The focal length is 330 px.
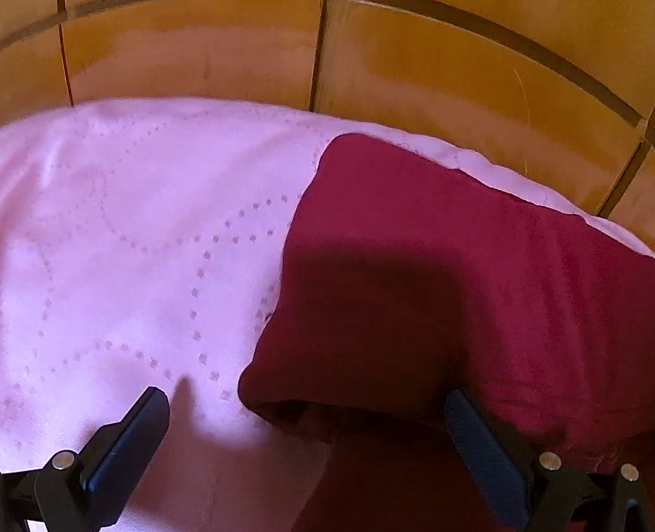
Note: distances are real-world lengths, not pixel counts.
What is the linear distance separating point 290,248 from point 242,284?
0.095 ft

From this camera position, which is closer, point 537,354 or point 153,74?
point 537,354

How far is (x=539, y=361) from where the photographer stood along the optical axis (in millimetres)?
129

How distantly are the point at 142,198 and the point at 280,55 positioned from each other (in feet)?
0.694

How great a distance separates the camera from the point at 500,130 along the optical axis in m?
0.293

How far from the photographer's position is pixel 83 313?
0.408 ft

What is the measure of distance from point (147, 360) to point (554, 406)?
0.183 metres

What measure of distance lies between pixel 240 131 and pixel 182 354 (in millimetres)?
183

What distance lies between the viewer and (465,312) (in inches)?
5.31

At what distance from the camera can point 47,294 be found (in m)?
0.125

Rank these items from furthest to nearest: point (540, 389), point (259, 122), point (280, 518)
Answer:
point (259, 122) > point (540, 389) > point (280, 518)

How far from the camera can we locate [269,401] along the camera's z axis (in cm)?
10.4

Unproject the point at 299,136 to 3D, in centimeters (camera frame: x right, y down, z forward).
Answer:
(-2.1, -10.0, 24.1)

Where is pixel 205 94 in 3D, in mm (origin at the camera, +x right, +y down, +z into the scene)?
(-136, -200, 326)

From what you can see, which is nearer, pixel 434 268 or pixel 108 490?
pixel 108 490

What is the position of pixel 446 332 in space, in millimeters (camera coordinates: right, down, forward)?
(48, 26, 126)

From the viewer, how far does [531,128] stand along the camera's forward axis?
0.280 metres

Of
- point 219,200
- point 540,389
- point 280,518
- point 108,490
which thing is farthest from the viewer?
point 219,200

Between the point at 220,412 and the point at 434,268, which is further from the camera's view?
the point at 434,268

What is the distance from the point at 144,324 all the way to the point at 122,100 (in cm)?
28.8

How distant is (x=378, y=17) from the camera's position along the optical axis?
0.240 metres

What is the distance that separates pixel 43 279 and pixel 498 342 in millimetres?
231

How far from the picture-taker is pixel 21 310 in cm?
11.5
